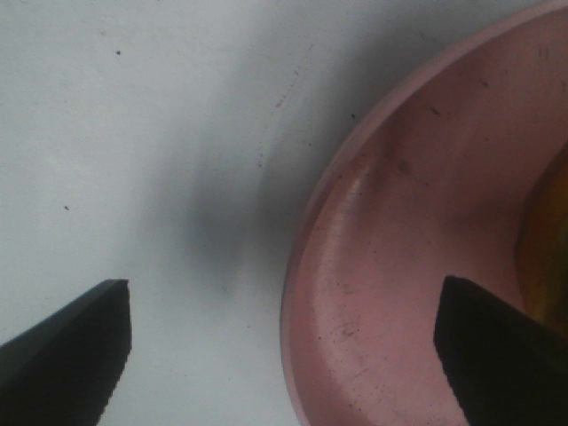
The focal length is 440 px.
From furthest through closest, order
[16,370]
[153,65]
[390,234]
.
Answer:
1. [390,234]
2. [153,65]
3. [16,370]

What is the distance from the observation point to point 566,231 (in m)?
0.141

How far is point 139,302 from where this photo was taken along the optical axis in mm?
145

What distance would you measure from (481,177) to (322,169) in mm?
53

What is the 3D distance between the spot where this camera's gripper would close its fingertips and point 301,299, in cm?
3.0

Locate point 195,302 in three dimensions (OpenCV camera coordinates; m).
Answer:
(-0.029, 0.035, 0.147)

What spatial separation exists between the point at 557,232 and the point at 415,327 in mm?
56

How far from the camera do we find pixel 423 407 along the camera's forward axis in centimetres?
16.7

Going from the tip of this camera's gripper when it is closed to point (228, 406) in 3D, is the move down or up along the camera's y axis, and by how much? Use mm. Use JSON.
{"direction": "down", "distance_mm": 43}

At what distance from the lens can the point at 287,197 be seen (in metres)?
0.142

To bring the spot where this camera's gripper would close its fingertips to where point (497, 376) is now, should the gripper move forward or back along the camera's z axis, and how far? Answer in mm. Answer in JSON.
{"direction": "back", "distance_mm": 27}

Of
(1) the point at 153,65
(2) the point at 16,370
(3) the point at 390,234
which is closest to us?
(2) the point at 16,370

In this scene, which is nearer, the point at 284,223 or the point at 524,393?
the point at 524,393

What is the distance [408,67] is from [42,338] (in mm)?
119

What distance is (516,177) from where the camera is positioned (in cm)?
14.9

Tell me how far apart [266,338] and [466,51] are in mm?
111

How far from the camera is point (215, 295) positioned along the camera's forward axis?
0.147 metres

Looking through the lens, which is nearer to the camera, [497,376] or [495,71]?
[497,376]

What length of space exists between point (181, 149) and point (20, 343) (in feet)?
0.224

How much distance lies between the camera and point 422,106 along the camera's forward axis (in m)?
0.136

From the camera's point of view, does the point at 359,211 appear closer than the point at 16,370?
No

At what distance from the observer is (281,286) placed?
14.9cm

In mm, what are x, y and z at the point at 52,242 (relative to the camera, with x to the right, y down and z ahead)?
(-71, 14, 137)

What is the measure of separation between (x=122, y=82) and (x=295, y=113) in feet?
0.168

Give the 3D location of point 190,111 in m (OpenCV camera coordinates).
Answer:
(-0.028, -0.025, 0.132)

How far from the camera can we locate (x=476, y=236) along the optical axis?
0.502ft

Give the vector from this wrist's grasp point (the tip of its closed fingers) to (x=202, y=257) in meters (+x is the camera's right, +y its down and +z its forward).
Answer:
(-0.027, -0.011, 0.023)
